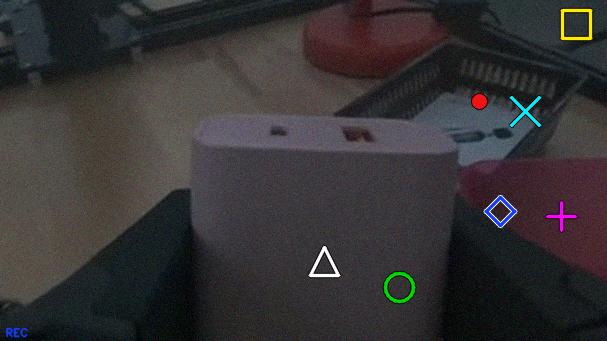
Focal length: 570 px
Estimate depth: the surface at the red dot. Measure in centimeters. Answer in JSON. {"answer_cm": 45.7}
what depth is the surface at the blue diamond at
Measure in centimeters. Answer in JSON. {"answer_cm": 31.9}
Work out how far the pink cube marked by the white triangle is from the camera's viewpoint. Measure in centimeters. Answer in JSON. {"answer_cm": 8.6}
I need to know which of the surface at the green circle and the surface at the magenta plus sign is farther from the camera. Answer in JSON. {"answer": "surface at the magenta plus sign"}
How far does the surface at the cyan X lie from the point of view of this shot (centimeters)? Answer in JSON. {"answer_cm": 43.9}
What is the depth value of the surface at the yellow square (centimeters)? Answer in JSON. {"answer_cm": 276.7}
